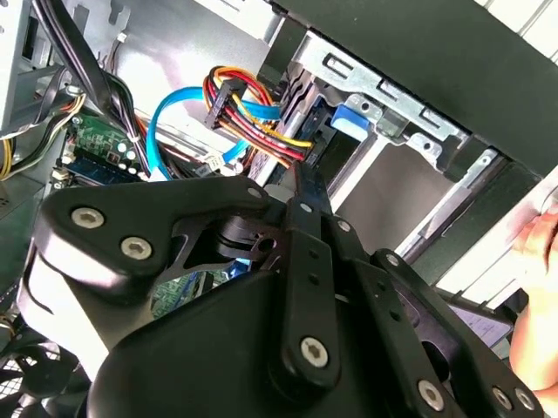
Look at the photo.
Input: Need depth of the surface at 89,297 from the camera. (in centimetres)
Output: 6.7 cm
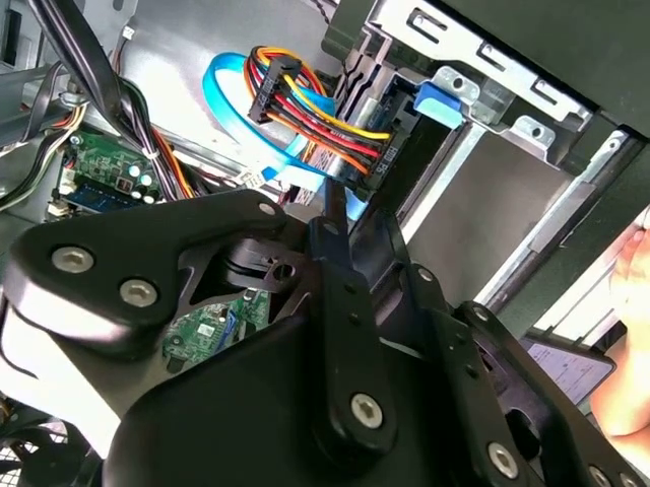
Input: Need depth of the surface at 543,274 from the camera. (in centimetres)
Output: 15.5 cm
